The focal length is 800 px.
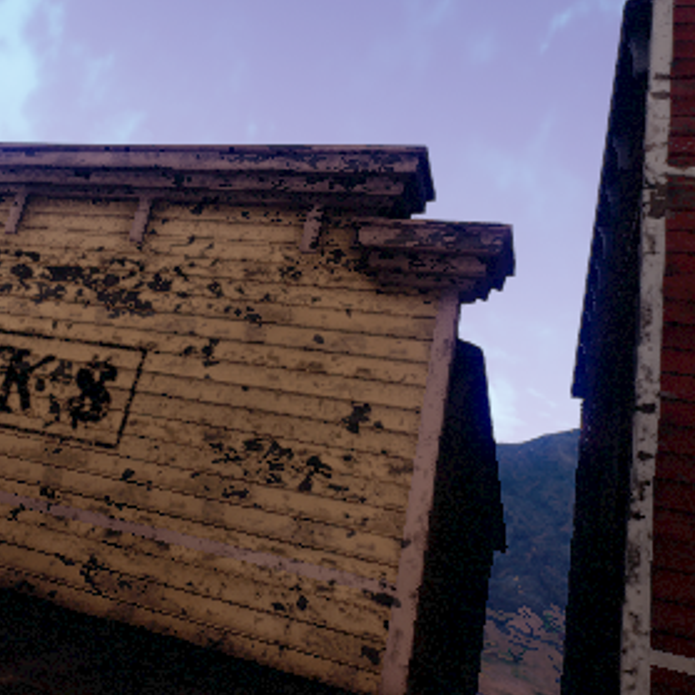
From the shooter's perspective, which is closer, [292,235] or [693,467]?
[693,467]

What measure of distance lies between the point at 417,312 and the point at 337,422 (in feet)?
4.00

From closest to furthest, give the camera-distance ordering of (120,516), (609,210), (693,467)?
1. (693,467)
2. (120,516)
3. (609,210)

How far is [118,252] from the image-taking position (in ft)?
27.1

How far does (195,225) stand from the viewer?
8.20 metres

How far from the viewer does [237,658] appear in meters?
6.48

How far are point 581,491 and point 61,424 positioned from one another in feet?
35.2

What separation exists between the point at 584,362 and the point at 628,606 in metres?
11.7

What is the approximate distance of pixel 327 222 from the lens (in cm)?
791

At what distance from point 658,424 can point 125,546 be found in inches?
176

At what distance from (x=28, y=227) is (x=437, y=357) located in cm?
484

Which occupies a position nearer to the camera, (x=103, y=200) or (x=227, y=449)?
(x=227, y=449)

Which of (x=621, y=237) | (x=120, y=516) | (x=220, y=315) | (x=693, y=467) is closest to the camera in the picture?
(x=693, y=467)

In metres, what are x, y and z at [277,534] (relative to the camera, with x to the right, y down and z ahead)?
(-0.62, 1.55, 6.85)

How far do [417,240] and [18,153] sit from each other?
4.81 m

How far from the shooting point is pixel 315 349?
24.4 feet

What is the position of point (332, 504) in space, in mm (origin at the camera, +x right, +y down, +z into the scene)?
(-170, 1293, 6884)

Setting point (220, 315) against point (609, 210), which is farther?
point (609, 210)

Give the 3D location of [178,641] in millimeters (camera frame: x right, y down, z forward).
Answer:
(-1411, 2391, 6579)

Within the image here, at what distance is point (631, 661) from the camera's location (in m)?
6.23

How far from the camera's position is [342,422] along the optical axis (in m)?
7.12

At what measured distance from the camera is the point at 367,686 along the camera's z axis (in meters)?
6.33

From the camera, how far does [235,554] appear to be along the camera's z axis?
22.4 feet
